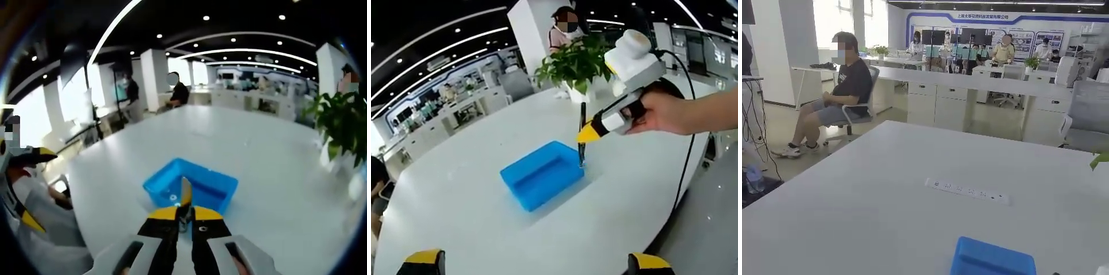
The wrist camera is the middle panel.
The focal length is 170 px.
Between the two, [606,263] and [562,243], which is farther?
[562,243]

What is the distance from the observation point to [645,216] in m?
0.25

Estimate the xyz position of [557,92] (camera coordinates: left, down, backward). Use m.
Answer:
(-0.026, -0.317, -1.145)

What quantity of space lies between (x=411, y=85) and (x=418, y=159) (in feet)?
16.79

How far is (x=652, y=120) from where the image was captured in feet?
0.78

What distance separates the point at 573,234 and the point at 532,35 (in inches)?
126.67

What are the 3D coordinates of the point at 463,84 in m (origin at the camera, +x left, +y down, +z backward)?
(2.857, -1.870, -4.701)

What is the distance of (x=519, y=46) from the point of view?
313.8cm

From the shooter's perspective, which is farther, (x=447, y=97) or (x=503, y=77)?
(x=447, y=97)

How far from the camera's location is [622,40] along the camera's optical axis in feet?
0.58

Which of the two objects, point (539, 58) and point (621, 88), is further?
point (539, 58)

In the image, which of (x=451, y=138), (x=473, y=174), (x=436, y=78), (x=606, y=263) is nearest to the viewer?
(x=606, y=263)

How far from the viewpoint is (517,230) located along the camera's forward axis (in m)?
0.29

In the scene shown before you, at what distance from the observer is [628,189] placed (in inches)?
12.44

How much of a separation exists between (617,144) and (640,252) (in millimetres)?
313

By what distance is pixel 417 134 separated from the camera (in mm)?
1938

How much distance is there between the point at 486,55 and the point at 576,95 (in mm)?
5343

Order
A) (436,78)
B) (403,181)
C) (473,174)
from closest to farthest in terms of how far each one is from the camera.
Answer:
(473,174)
(403,181)
(436,78)

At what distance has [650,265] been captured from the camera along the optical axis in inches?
2.55

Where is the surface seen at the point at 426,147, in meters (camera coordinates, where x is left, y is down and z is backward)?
(1.961, 0.049, -2.055)

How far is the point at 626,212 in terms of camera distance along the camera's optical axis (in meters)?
0.27

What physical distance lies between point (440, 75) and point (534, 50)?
353.8 cm

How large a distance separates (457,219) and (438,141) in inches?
94.34
